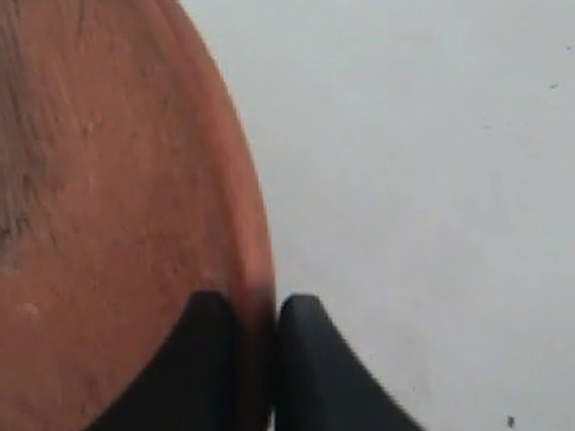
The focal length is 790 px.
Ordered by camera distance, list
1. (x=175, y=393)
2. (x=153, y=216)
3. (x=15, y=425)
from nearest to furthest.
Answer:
1. (x=175, y=393)
2. (x=153, y=216)
3. (x=15, y=425)

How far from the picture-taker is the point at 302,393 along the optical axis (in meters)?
0.088

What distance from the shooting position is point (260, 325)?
105 millimetres

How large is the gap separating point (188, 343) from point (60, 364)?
7.2 centimetres

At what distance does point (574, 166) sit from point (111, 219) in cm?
27.1

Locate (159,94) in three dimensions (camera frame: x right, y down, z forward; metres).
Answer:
(-0.022, -0.021, 0.134)

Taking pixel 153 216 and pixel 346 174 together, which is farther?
pixel 346 174

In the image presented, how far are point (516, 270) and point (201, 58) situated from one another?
0.262 meters

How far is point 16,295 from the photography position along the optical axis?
16.8 cm

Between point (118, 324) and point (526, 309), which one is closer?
point (118, 324)

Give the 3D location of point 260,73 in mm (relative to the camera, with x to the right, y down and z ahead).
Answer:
(-12, -64, 350)

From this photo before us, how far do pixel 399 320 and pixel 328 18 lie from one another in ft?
0.452

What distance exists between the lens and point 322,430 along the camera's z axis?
8.1 centimetres

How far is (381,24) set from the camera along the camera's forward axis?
362 millimetres

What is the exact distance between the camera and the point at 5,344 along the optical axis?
6.71 inches

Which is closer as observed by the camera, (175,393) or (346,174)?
(175,393)

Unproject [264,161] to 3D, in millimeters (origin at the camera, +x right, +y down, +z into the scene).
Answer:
(-10, -23, 345)

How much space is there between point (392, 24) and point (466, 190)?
82 mm

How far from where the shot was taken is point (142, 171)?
140 mm

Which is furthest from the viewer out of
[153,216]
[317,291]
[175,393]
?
[317,291]

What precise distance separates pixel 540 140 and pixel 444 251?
0.225ft

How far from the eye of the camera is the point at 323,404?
3.38 inches

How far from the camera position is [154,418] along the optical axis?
8.1 cm
